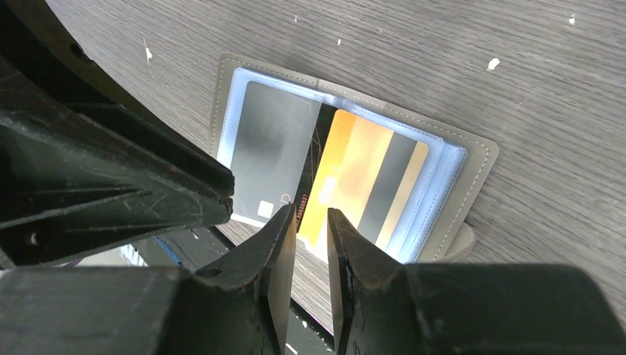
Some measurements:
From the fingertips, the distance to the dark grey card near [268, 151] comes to 6 centimetres.
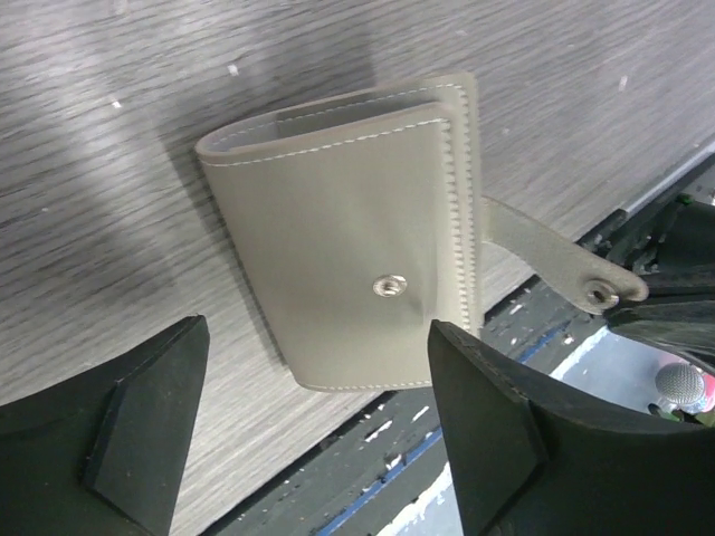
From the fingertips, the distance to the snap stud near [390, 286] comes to 3 centimetres.
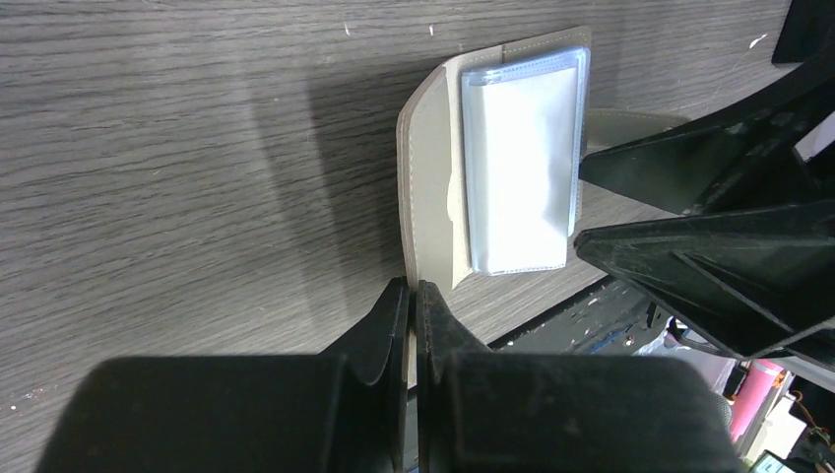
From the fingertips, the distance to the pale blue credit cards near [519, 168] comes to 8 centimetres.
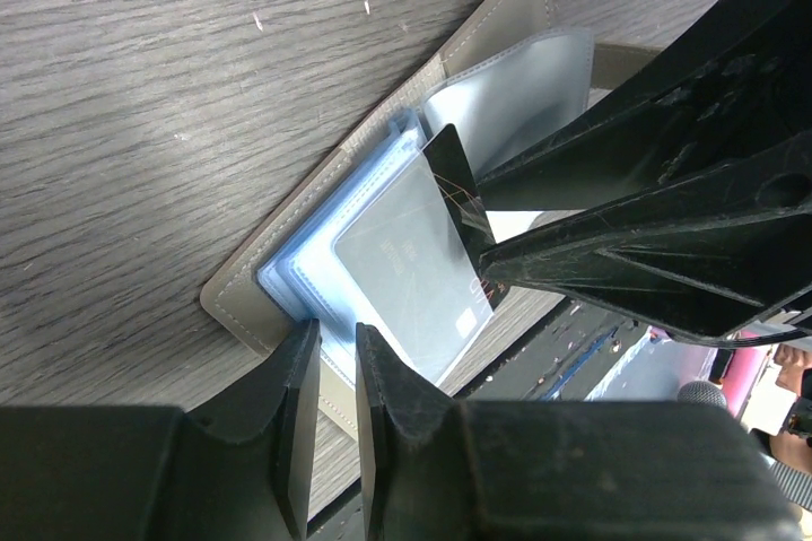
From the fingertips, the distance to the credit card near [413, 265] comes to 3 centimetres.
